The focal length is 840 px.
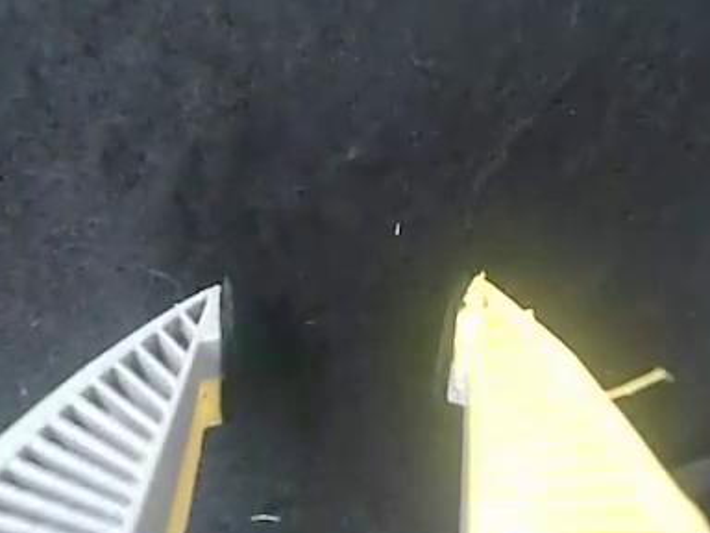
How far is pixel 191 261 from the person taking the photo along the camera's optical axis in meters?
0.123

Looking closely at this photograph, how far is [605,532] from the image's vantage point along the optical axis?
3.37 inches

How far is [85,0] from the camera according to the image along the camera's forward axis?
0.117m

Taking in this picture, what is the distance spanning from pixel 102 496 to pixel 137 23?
0.216ft

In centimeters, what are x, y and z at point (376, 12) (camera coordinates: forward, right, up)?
(12.0, 0.3, 3.7)

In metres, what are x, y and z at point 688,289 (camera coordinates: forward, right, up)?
(0.128, 0.049, -0.003)

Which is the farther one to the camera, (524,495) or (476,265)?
(476,265)

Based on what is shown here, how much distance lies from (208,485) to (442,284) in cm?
4.6

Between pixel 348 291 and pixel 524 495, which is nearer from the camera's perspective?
pixel 524 495

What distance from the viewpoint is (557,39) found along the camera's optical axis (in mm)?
122

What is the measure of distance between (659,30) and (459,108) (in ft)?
0.102

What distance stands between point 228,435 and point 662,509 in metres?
0.063

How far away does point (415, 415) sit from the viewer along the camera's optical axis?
0.129m

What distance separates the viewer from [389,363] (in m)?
0.127

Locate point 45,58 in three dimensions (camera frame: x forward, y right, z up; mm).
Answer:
(118, -45, 30)

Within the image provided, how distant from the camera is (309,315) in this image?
4.95 inches

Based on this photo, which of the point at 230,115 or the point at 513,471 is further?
the point at 230,115

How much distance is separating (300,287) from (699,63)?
0.220 ft

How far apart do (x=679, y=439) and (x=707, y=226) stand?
32mm

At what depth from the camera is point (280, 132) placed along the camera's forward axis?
4.78 inches

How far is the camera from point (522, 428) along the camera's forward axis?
9.8 cm
